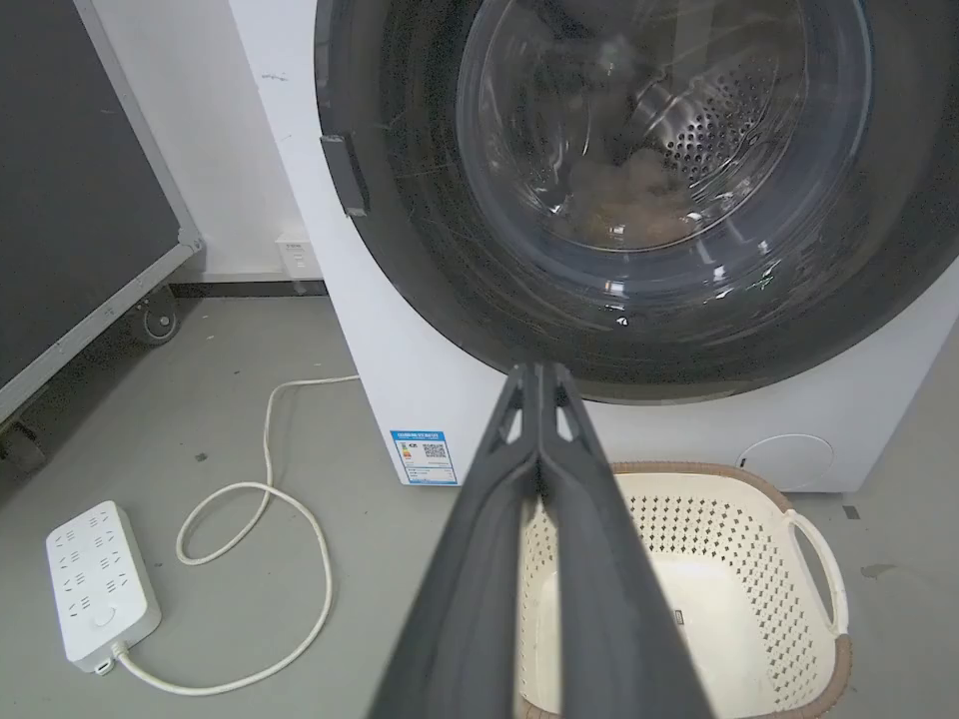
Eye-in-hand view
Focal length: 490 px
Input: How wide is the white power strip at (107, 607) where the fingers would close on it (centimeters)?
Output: 11.1 cm
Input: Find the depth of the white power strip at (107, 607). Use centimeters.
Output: 56.9 cm
